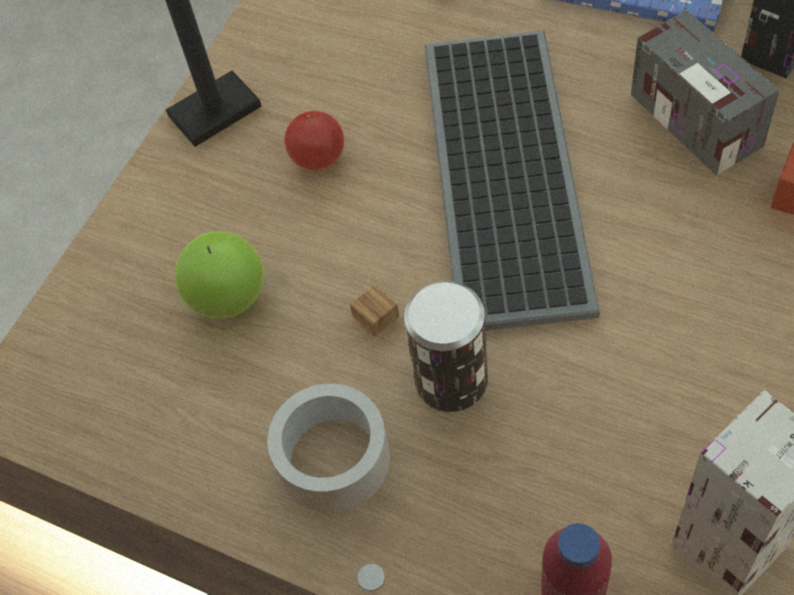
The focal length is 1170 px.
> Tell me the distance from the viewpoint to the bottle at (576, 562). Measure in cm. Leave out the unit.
84.3
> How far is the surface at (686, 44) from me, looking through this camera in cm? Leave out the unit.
113.1
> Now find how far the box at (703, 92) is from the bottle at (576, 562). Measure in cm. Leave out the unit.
48.9
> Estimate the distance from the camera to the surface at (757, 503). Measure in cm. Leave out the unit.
77.8
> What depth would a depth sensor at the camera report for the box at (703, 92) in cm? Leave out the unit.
109.8
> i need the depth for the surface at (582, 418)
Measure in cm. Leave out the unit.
102.5
